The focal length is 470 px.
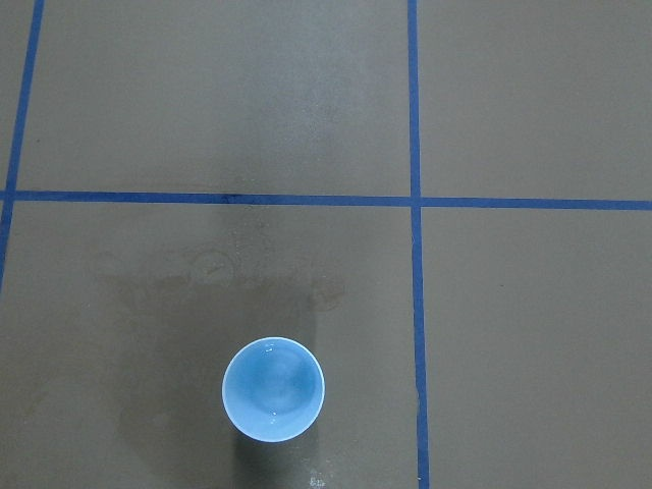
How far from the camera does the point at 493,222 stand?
0.476 meters

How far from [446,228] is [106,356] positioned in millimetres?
349

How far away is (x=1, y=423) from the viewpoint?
0.423 m

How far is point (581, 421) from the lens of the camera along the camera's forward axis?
1.460 feet

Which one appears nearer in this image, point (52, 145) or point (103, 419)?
point (103, 419)

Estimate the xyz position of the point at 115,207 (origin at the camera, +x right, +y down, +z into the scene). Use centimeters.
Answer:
(-20.8, -3.5, 46.3)

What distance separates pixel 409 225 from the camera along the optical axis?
47.2 cm

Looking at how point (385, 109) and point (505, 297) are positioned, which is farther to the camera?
point (385, 109)

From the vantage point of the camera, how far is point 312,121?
48.8 cm

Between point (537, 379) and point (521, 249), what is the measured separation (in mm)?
127

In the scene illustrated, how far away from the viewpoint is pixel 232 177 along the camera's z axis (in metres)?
0.473

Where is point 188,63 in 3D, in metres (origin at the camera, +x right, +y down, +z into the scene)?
(-0.144, -0.188, 0.493)

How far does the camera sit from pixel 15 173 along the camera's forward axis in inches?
18.33

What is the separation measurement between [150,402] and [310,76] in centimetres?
35.9

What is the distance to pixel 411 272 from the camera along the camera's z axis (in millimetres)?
464

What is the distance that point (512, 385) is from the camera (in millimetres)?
448

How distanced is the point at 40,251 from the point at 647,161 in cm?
62.4

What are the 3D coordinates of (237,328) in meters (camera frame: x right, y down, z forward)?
(-0.084, 0.082, 0.448)

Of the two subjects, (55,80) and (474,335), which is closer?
(474,335)

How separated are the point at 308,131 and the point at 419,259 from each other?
0.173 meters

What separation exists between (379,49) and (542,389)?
38.3 cm
